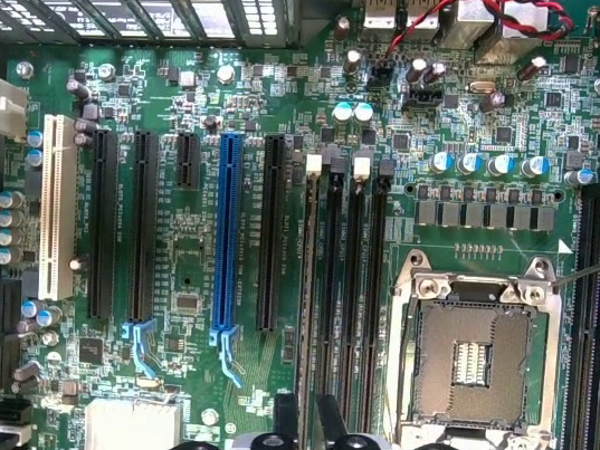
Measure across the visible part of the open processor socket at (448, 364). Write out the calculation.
Physical size ≈ 7.7 cm
Opposite edges: (388, 362), (557, 370)
Apparent size = √((557 − 388)² + (370 − 362)²) = 169 px
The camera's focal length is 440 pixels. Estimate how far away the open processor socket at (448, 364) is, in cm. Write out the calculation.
Depth = focal length × physical size ÷ apparent size = 440 × 7.7 ÷ 169 = 20.0 cm
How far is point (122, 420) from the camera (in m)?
0.209
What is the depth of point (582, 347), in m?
0.197
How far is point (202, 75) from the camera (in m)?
0.210
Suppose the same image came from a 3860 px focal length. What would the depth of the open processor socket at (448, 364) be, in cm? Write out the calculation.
Depth = focal length × physical size ÷ apparent size = 3860 × 7.7 ÷ 169 = 175.9 cm
